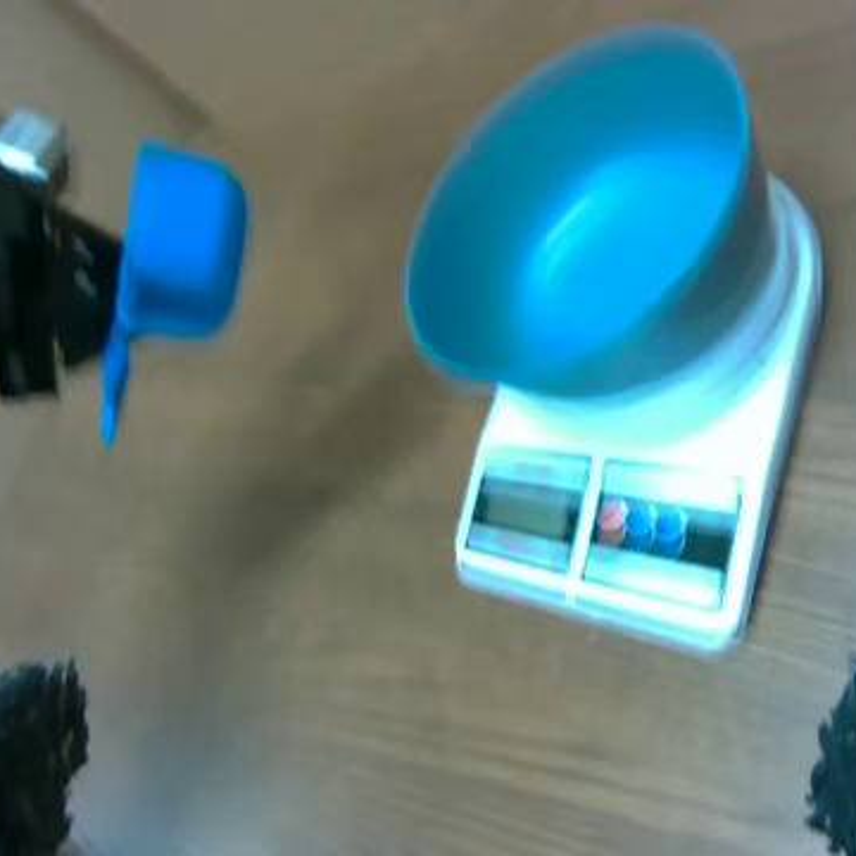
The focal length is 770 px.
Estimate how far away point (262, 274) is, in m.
0.70
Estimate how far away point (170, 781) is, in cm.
49.8
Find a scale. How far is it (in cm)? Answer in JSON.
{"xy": [621, 491], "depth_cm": 34.0}
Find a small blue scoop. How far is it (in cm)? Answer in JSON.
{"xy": [189, 212], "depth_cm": 33.0}
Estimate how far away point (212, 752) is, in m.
0.48
